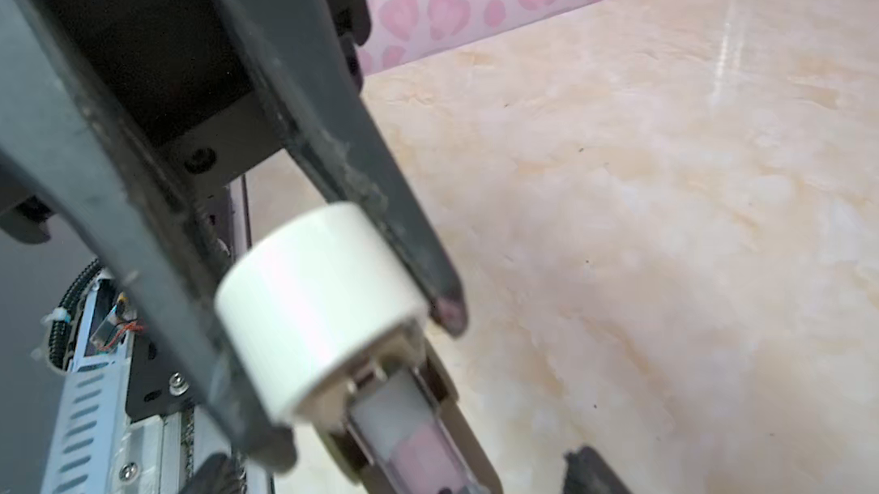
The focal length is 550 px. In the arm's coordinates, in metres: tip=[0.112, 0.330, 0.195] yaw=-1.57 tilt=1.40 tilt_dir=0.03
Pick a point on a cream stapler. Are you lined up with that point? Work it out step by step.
Cream stapler: pixel (323, 305)
Spot straight below the gripper: (391, 479)
Offset right in the picture ≈ 0.002 m
Offset up in the picture ≈ -0.008 m, after correcting for the viewing angle (in raw pixels, the point is above the landing spot)
Picture right, in the arm's axes = (cos(yaw), sin(yaw)) = (cos(-1.57), sin(-1.57)) = (0.001, -1.000)
Picture up, in the arm's axes = (-sin(yaw), cos(yaw)) = (1.000, 0.001)
Move = offset right * picture right + offset up * picture up = 0.002 * (0.001, -1.000) + (-0.008) * (1.000, 0.001) = (-0.008, -0.002) m
Goal = tip + move = (0.112, 0.330) + (-0.008, -0.002) = (0.104, 0.328) m
Length of the move = sqrt((-0.008)^2 + (-0.002)^2) = 0.008 m
Lined up (within 0.02 m)? 0.008 < 0.02, so yes
